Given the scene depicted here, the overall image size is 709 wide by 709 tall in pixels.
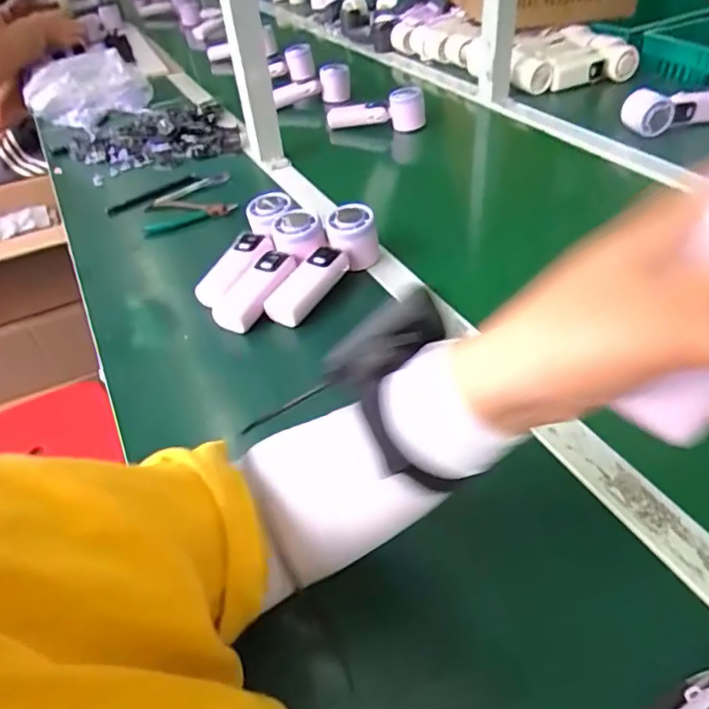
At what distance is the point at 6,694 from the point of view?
0.165 metres

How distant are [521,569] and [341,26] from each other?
4.898 ft

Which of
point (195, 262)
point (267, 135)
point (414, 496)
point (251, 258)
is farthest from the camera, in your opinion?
point (267, 135)

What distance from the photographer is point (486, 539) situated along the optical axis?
42.9cm

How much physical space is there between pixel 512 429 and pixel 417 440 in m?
0.040

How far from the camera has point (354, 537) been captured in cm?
29.0

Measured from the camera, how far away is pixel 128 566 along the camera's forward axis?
219 millimetres

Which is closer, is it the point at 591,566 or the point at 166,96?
the point at 591,566

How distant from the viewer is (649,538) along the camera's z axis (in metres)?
0.362

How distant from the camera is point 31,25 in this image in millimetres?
1593

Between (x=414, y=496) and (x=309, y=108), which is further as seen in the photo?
(x=309, y=108)

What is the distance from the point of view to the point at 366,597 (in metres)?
0.435

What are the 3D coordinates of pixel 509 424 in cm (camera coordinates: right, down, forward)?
(6.4, 2.9, 22.7)

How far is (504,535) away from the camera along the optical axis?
1.399 feet

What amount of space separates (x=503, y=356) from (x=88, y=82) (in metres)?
1.273

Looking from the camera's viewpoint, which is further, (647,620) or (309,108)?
(309,108)

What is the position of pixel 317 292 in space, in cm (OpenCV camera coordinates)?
(-3.8, -6.3, 58.1)

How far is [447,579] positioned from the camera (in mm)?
431

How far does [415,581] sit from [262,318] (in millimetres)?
305

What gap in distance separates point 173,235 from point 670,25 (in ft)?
3.240

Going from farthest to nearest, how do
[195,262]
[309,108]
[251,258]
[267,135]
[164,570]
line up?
[309,108]
[267,135]
[195,262]
[251,258]
[164,570]

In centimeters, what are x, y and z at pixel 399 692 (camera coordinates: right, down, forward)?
(3.5, 26.2, 41.3)

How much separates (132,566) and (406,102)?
0.901 m
